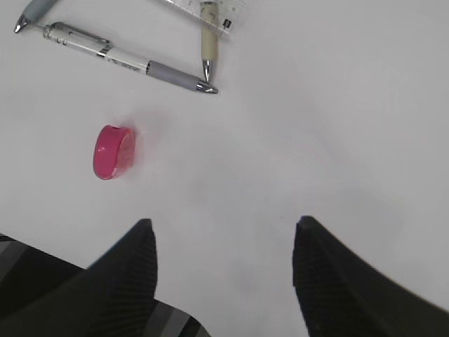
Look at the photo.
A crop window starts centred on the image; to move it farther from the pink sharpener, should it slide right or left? Right
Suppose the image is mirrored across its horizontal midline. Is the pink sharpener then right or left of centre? Left
